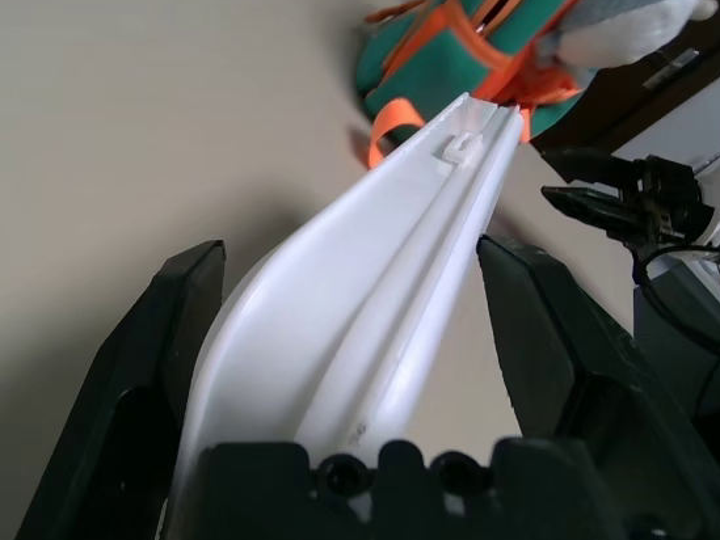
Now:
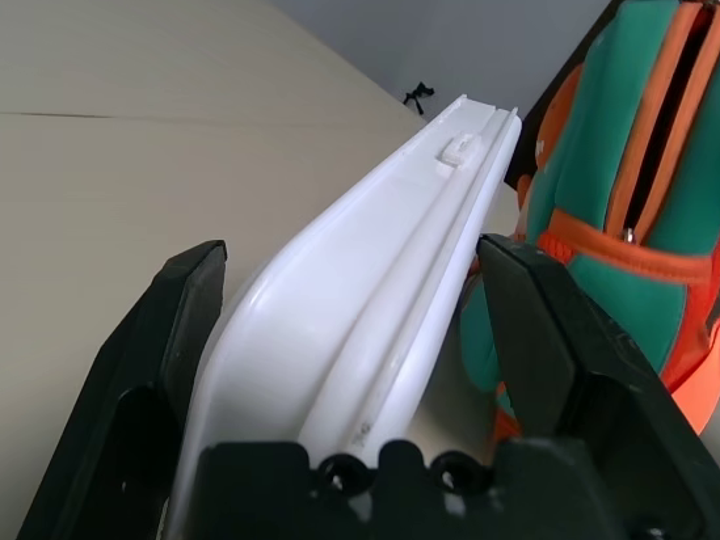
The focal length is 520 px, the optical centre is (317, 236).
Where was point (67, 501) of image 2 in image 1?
on the gripper
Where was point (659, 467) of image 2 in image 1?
on the gripper
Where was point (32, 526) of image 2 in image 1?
on the gripper
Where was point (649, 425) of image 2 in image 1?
on the gripper
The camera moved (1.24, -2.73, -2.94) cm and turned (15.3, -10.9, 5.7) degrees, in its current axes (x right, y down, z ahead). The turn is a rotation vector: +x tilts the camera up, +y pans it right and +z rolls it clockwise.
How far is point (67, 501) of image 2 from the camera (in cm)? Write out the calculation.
Match in image 1: it moves with the camera, so can't triangulate
Depth ≈ 6.0 cm
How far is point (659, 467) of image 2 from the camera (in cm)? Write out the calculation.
Match in image 1: it moves with the camera, so can't triangulate
Depth ≈ 6.6 cm
